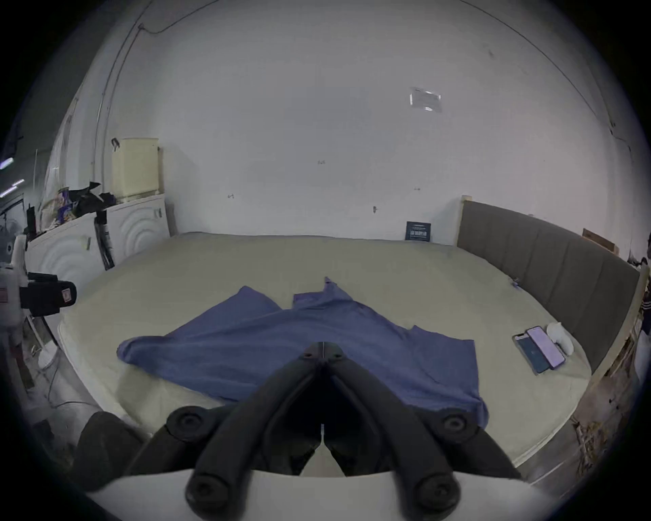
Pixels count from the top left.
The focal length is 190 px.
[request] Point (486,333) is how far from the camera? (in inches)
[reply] 14.3 in
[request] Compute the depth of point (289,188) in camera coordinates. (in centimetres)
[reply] 115.7 cm
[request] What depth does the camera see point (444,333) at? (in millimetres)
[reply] 391 mm
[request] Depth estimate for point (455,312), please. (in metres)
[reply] 0.458 m
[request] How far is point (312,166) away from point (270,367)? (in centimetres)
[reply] 110.4 cm
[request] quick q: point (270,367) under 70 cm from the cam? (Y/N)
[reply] Y
